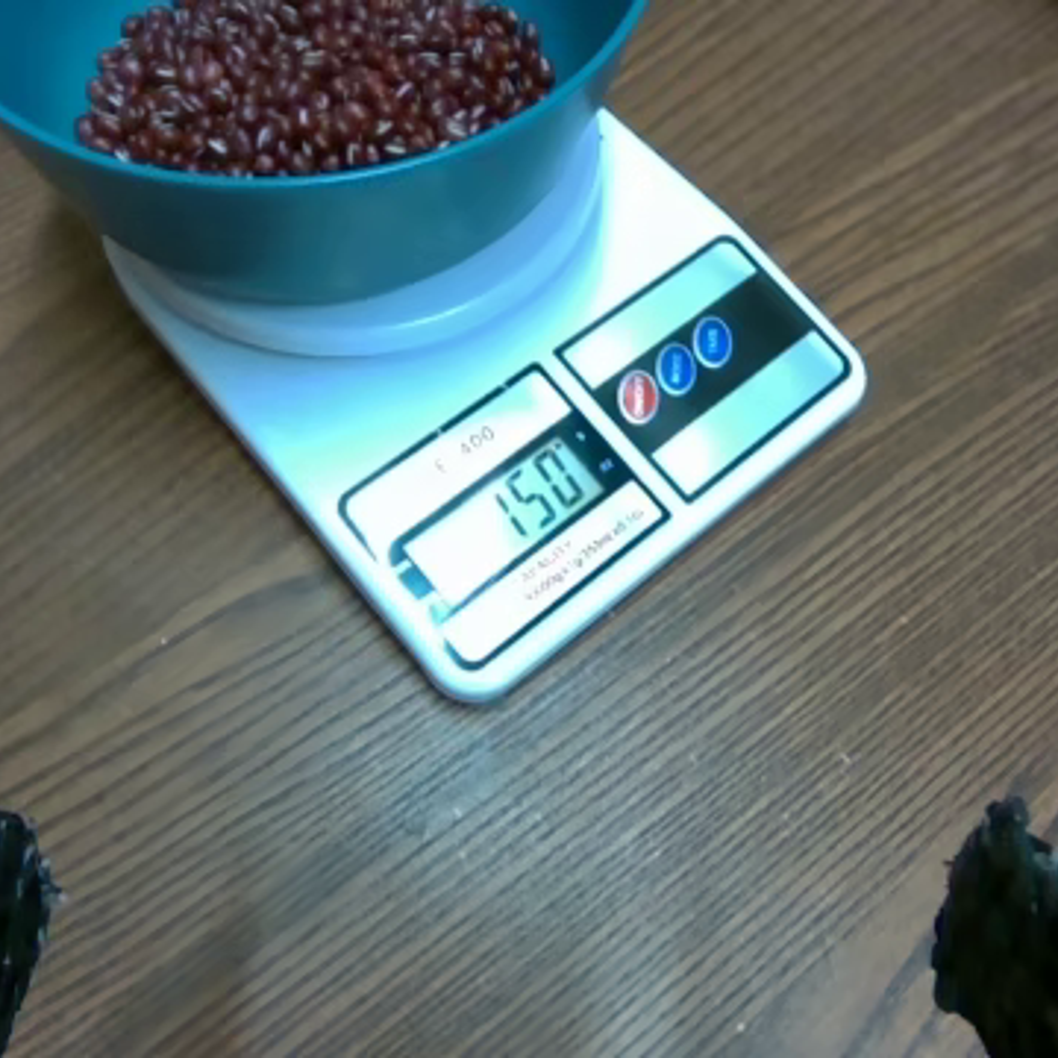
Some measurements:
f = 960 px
**Which is nearest the camera out of the bowl located at (295, 239) and the scale located at (518, 421)? Answer in a sentence.**
The bowl is in front.

**The display located at (545, 486) — how wide is it in reality? Tell me briefly.**
About 0.019 m.

**The display located at (545, 486) — real length? Answer in a sentence.**
I make the display located at (545, 486) about 0.050 m.

